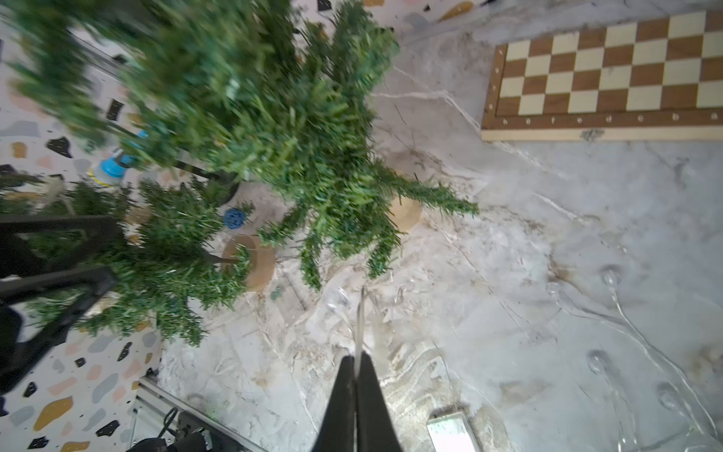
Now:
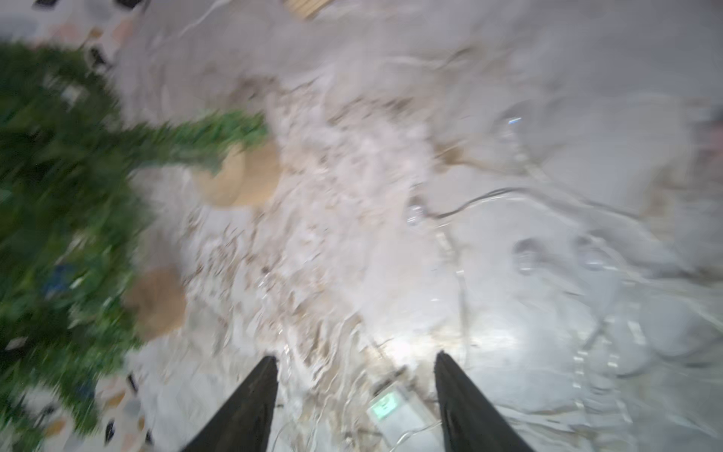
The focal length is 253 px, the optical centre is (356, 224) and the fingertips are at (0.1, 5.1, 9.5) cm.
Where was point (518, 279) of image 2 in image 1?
[586, 374]
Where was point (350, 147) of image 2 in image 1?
[485, 233]
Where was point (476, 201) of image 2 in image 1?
[570, 310]
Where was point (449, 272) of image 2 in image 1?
[533, 349]
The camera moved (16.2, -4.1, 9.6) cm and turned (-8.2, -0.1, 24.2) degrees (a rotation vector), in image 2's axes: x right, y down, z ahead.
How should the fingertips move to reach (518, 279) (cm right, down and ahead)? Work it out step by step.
Same point in image 1: (586, 374)
Lens distortion: small
Without the rotation = (586, 374) rotated by (8.2, 0.1, -24.2) degrees = (609, 230)
Parallax in x = 609 - 518 = 91 px
Pixels from centre = 609 - 356 = 253 px
Depth = (focal length * move right - pixels from centre * move ahead) / parallax = (253 * 16.2 - 253 * 9.6) / 91 = (4098.6 - 2428.8) / 91 = 1669.8 / 91 = 18.3 cm
Right of the camera: about 11.7 cm
Down from the camera: about 3.7 cm
From the fingertips = (right, down, depth) - fingertips = (11.7, 3.7, 18.3) - (0.1, 5.1, 9.5) = (11.6, -1.4, 8.8) cm
Would the fingertips close on that exact spot? no
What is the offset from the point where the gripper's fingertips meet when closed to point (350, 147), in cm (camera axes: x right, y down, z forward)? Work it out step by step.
Same point in image 1: (485, 233)
Lens distortion: small
Without the rotation = (485, 233) rotated by (8.2, 0.1, -24.2) degrees = (473, 143)
Parallax in x = 473 - 350 = 123 px
Pixels from centre = 473 - 356 = 117 px
Depth = (focal length * move right - pixels from centre * move ahead) / parallax = (253 * 16.2 - 117 * 9.6) / 123 = (4098.6 - 1123.2) / 123 = 2975.4 / 123 = 24.2 cm
Right of the camera: about -0.5 cm
Down from the camera: about -6.8 cm
From the fingertips = (right, down, depth) - fingertips = (-0.5, -6.8, 24.2) - (0.1, 5.1, 9.5) = (-0.6, -11.9, 14.7) cm
Would the fingertips close on that exact spot? no
